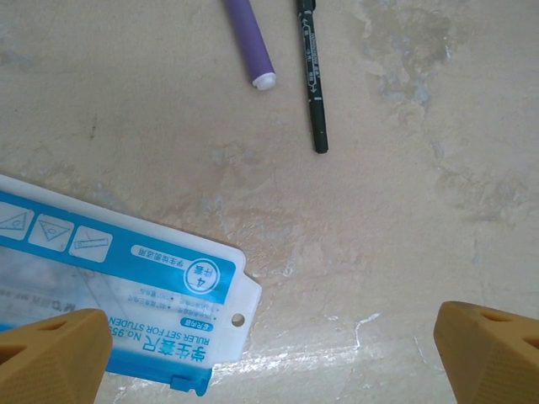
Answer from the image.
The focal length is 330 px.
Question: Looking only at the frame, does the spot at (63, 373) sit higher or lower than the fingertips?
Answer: lower

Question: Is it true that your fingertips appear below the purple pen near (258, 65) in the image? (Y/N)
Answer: Y

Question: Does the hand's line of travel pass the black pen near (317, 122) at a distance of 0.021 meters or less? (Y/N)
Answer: N

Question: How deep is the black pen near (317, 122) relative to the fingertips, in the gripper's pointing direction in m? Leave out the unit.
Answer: 0.145

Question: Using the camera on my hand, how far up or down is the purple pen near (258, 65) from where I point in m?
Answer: 0.058 up

